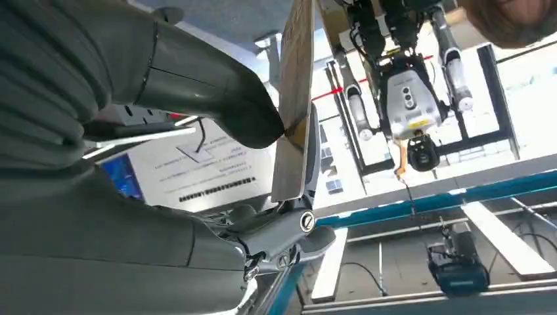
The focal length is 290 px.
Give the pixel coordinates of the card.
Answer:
(295,99)

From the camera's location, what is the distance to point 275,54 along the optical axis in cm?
349.0

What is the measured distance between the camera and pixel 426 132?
1.748 meters

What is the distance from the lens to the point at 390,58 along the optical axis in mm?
1788

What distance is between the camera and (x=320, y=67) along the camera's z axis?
19.543 ft

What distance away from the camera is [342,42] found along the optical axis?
223.6 cm

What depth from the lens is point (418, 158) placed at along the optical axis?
1.797 metres

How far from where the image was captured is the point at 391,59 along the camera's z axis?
5.874ft
